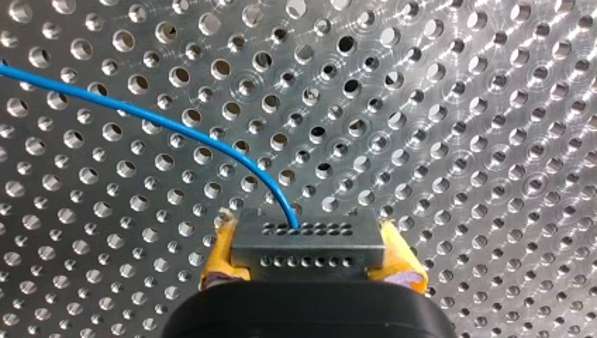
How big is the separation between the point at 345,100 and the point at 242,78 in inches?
1.99

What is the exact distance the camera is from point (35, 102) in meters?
0.201

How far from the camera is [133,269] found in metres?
0.244

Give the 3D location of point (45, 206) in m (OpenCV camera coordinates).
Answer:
(-0.134, 0.013, 0.225)

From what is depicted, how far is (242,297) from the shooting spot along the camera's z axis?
8.7cm

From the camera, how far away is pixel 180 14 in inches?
7.42

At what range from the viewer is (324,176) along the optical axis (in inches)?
8.79

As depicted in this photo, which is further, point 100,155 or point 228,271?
point 100,155

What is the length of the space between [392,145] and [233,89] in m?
0.085

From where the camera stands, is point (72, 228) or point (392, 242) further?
point (72, 228)

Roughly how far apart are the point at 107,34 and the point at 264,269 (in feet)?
0.448

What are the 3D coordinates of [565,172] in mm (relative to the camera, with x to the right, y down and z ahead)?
(141, -4, 227)

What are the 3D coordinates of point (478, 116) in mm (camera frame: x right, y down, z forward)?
(89, -32, 212)

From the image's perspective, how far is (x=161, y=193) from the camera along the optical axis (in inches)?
8.77

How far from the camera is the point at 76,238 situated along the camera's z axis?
0.232m

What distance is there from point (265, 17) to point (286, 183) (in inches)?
3.25

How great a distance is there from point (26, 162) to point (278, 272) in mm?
163

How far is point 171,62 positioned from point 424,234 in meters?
0.163

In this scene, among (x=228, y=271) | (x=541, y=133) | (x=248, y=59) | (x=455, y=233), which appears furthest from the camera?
(x=455, y=233)

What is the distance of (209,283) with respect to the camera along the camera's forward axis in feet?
0.395

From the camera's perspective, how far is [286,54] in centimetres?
19.7

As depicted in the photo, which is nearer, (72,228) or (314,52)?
(314,52)

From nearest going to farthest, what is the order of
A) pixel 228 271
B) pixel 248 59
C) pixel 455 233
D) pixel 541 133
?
1. pixel 228 271
2. pixel 248 59
3. pixel 541 133
4. pixel 455 233
